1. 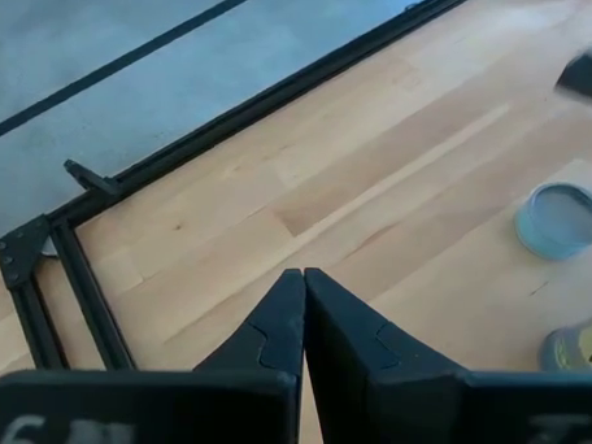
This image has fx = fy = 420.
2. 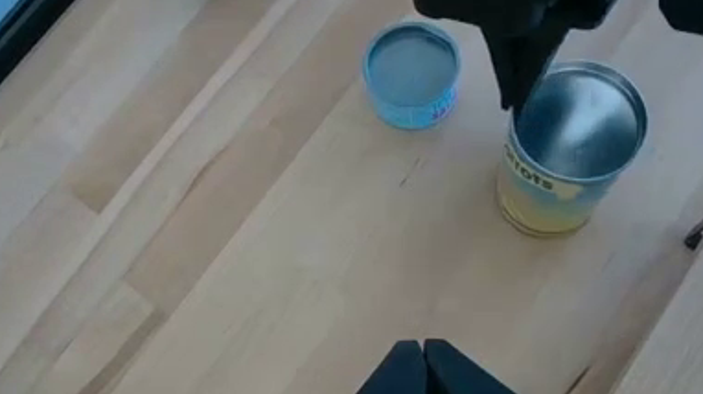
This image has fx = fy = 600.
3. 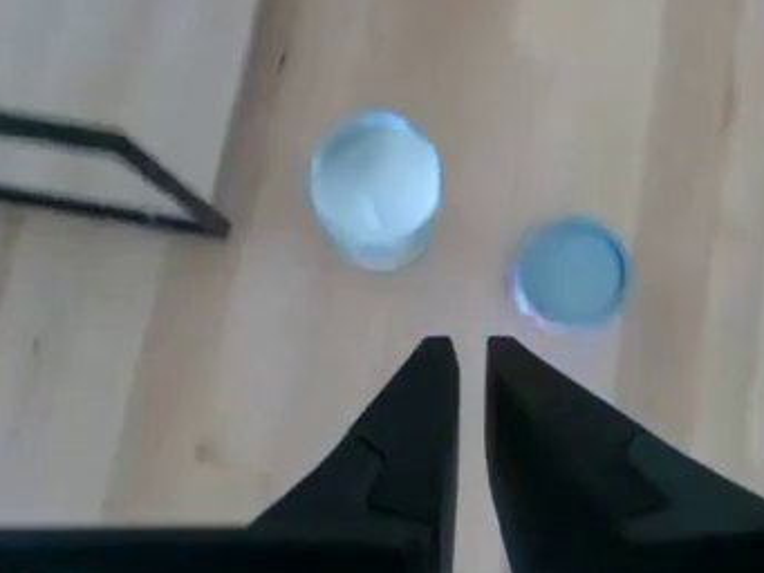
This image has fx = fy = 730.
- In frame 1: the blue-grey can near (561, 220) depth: 37.8 centimeters
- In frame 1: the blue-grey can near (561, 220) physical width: 7.4 centimeters
